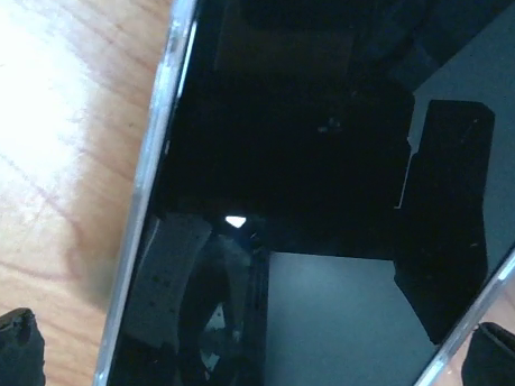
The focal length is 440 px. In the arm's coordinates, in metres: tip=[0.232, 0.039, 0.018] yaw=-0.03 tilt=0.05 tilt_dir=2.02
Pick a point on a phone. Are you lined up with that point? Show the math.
Phone: at (380, 101)
Going straight down, the gripper lands at: (256, 327)
Offset right in the picture ≈ 0.021 m
Offset up in the picture ≈ 0.052 m
Picture right, in the arm's axes = (cos(yaw), sin(yaw)) = (cos(-0.03), sin(-0.03)) = (1.000, -0.030)
Picture up, in the arm's axes = (-sin(yaw), cos(yaw)) = (0.030, 1.000)
Move = offset right × picture right + offset up × picture up = 0.021 × (1.000, -0.030) + 0.052 × (0.030, 1.000) = (0.023, 0.051) m
Goal = tip + move = (0.232, 0.039) + (0.023, 0.051) = (0.255, 0.090) m
Length of the move = √(0.023² + 0.051²) = 0.056 m
Lined up (within 0.02 m)? 0.056 ≥ 0.02, so no
